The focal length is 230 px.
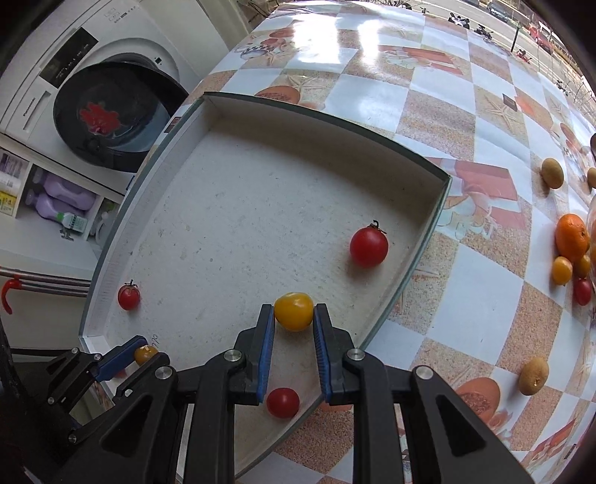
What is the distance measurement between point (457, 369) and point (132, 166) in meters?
0.941

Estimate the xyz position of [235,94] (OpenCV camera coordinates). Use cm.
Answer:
(-4.5, -12.9, 14.7)

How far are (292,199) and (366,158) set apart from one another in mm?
56

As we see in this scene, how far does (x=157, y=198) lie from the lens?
0.612 ft

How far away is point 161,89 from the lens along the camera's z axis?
0.339 metres

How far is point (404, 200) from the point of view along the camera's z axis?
0.131 m

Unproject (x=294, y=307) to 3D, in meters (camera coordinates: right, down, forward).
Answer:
(0.001, 0.027, 0.115)

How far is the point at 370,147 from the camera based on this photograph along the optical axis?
12.1cm

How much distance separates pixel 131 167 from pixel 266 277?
2.664 ft

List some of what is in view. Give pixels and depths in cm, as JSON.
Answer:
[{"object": "yellow tomato", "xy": [293, 311], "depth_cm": 11.5}, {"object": "white tray", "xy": [428, 238], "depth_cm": 9.3}, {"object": "tabletop", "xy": [466, 283], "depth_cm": 11.4}]

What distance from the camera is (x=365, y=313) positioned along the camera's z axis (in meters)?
0.126

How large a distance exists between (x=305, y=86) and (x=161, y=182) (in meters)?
0.163

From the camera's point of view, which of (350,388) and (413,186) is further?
(413,186)

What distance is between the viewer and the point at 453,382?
10.3 centimetres

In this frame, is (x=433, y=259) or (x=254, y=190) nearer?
(x=433, y=259)

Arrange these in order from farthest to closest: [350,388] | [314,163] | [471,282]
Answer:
[314,163] → [471,282] → [350,388]

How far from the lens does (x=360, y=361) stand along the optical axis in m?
0.073

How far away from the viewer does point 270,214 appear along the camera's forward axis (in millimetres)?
153
